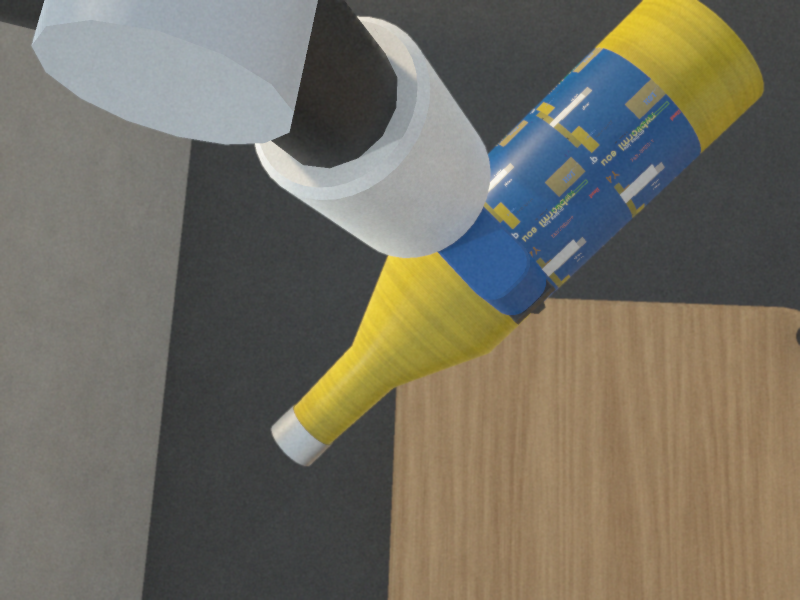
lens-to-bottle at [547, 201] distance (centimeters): 37
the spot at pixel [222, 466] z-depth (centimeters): 118
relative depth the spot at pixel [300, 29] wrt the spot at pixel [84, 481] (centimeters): -75
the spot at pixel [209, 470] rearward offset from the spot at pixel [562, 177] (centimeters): 81
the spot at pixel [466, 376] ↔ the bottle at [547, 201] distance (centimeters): 40
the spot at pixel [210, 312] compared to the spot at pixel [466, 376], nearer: spot at pixel [466, 376]
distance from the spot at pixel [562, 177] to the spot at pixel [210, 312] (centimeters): 94
